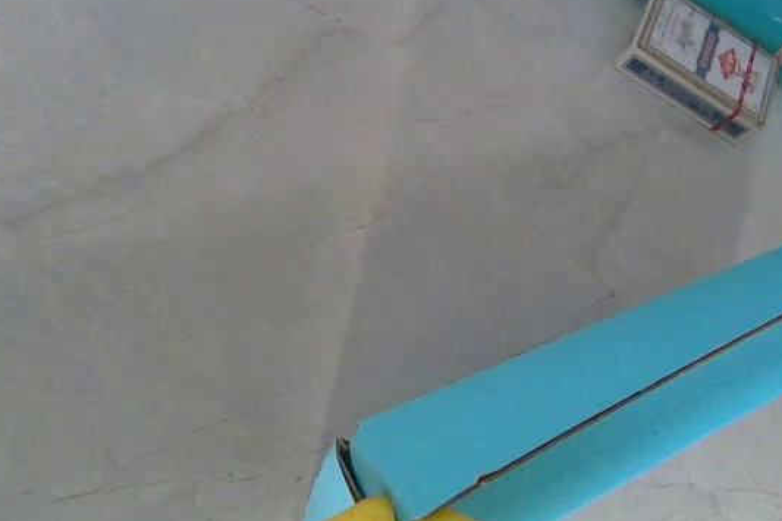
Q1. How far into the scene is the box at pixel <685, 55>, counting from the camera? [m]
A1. Depth: 0.32 meters.

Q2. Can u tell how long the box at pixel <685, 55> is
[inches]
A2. 3 inches.

